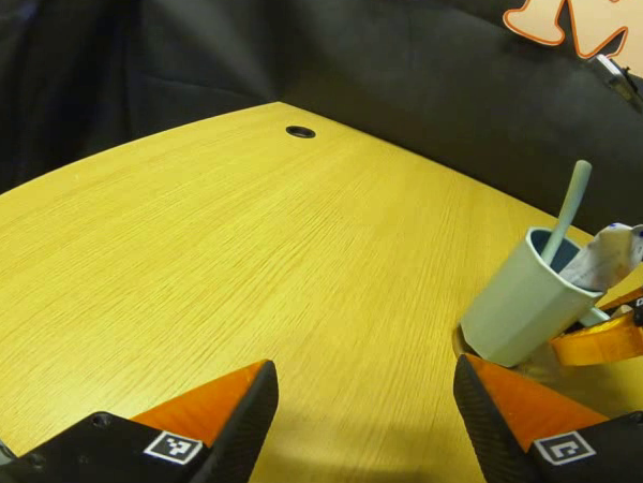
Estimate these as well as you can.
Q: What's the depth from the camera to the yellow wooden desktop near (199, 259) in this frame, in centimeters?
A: The depth is 27.9 centimeters.
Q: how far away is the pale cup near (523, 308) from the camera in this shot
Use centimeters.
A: I'd estimate 20.3 centimeters.
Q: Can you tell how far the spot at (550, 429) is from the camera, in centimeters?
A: The camera is 7.5 centimeters from the spot at (550, 429).
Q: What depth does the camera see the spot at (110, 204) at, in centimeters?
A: It's 30.1 centimeters away.
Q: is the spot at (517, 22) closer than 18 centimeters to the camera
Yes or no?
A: no
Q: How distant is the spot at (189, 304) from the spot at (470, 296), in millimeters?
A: roughly 262 millimeters
